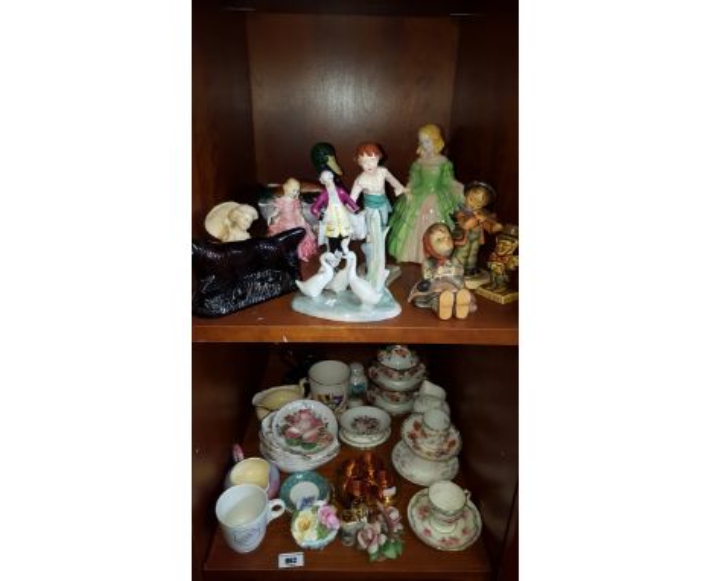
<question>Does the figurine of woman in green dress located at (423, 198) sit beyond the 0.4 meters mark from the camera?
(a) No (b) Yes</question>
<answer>(b)</answer>
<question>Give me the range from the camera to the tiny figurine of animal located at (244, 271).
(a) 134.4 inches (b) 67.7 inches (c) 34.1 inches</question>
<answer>(c)</answer>
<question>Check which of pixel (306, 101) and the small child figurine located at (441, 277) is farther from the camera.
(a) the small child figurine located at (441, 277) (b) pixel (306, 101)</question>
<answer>(b)</answer>
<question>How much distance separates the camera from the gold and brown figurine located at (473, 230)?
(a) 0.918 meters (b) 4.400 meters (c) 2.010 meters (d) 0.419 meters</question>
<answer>(a)</answer>
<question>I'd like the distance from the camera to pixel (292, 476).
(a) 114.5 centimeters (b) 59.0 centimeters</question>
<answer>(a)</answer>
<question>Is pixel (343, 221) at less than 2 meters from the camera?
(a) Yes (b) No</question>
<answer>(a)</answer>
